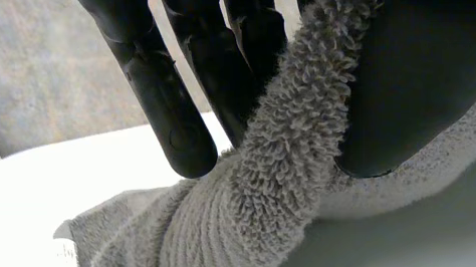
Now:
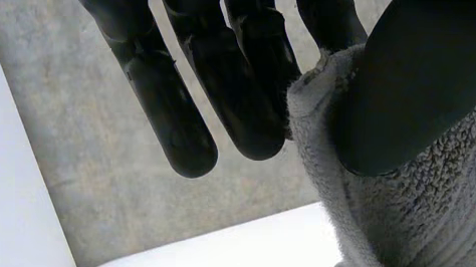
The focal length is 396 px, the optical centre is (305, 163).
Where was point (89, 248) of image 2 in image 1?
[10, 134]
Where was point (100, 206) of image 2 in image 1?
[19, 94]
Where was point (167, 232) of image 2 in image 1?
[89, 124]
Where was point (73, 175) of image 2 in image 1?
out of view
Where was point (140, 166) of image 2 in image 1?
[58, 57]
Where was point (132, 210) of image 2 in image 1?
[52, 100]
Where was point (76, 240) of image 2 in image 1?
out of view
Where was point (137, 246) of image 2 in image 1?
[59, 136]
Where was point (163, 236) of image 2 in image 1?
[85, 128]
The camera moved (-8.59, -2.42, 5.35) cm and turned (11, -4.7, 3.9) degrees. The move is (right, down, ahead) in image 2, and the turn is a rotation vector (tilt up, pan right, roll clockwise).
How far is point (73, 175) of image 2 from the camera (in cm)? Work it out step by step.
Match in image 1: out of view, so can't triangulate
Depth by eye ≈ 59.5 cm
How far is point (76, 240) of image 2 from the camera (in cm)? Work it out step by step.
Match in image 1: out of view, so can't triangulate
Depth by eye ≈ 60.6 cm
